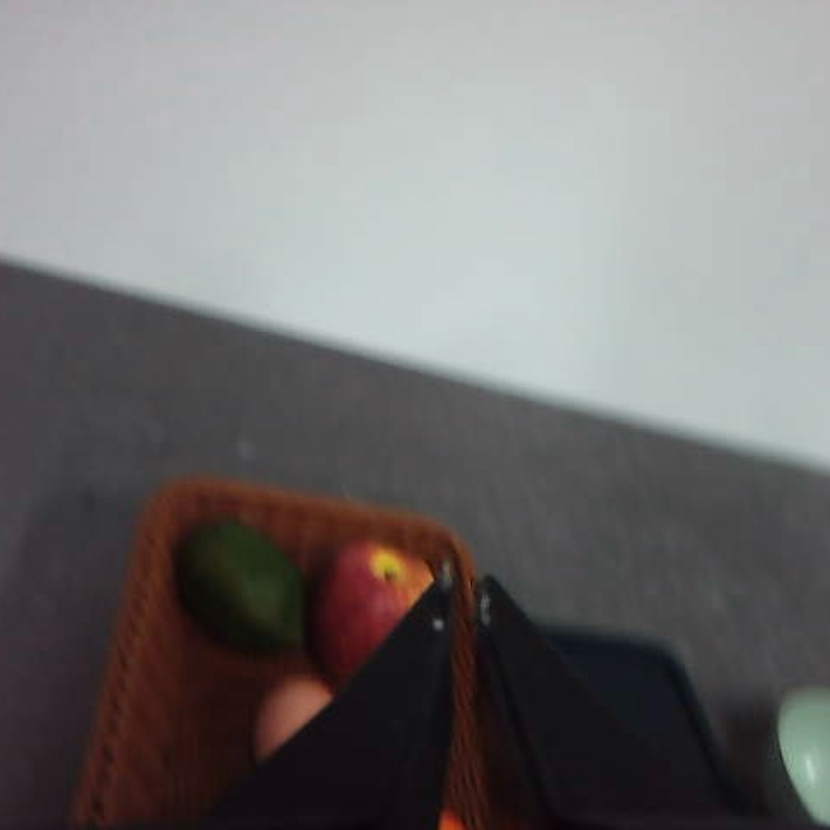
### The green fruit at (239,587) stays where it is. Does the red-yellow apple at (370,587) need to be moved left or right to reach it?
Left.

### Moving the red-yellow apple horizontally to reach the basket at (178,699): right or left?
Left.

### Would you say the green fruit at (239,587) is wider than 0.14 metres? (Y/N)
N.

